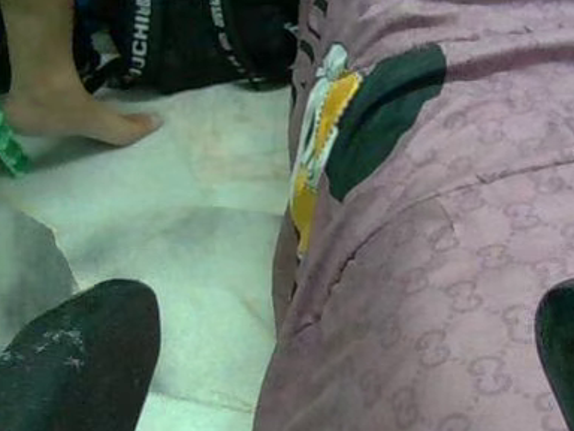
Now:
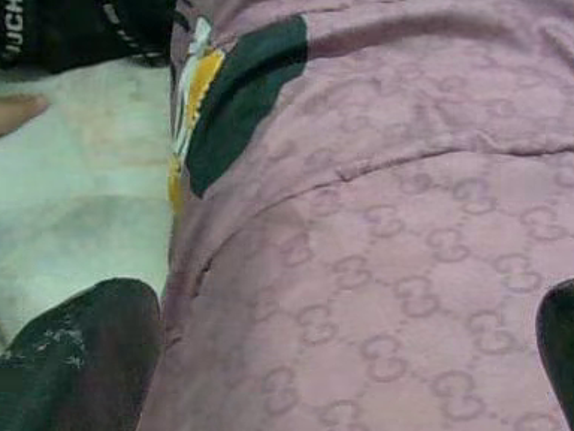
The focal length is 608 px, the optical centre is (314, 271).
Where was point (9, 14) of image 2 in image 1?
[136, 40]
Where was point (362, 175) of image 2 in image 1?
[501, 179]
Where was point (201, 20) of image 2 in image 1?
[336, 47]
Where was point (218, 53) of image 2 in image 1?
[356, 75]
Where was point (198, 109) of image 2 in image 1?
[335, 124]
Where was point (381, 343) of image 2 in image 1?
[521, 312]
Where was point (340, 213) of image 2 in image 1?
[482, 209]
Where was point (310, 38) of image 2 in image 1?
[449, 63]
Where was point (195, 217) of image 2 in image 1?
[335, 217]
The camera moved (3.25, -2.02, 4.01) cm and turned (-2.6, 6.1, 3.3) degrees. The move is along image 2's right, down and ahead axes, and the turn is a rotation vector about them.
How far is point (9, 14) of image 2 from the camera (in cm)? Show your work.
Same point in image 1: (136, 40)
Lens distortion: small
With the camera's turn undone = (136, 40) rotated by (2.6, -6.1, -3.3) degrees = (44, 11)
Disparity in x = 44 - 9 = 35 px
Pixels from centre = 44 - 314 = -270 px
Depth = (focal length * move right - pixels from centre * move ahead) / disparity = (608 * 3.25 - (-270) * 4.01) / 35 = (1976 - (-1082.7)) / 35 = 3058.7 / 35 = 87.4 cm
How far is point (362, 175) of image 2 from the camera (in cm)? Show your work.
Same point in image 1: (501, 179)
Lens distortion: small
With the camera's turn undone = (501, 179) rotated by (2.6, -6.1, -3.3) degrees = (427, 145)
Disparity in x = 427 - 362 = 65 px
Pixels from centre = 427 - 314 = 113 px
Depth = (focal length * move right - pixels from centre * move ahead) / disparity = (608 * 3.25 - 113 * 4.01) / 65 = (1976 - 453.13) / 65 = 1522.87 / 65 = 23.4 cm
